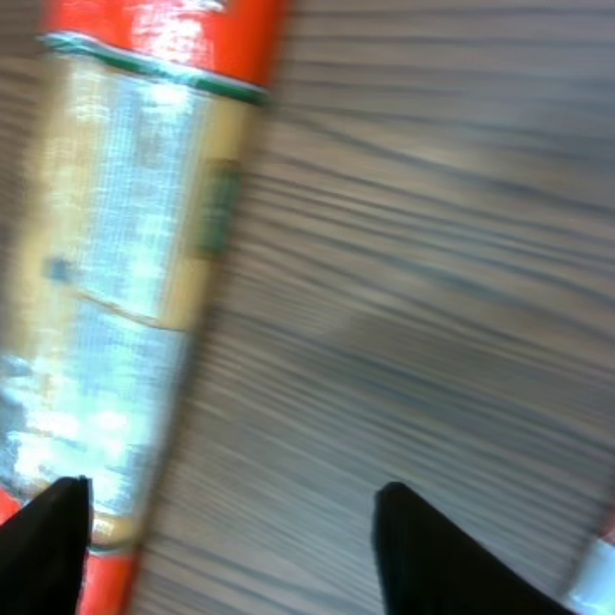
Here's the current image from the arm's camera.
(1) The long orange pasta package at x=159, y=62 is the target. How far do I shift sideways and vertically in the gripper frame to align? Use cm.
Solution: Shift 2.3 cm left and 6.9 cm up.
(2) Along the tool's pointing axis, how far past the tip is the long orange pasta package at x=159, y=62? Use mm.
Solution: About 109 mm along the axis.
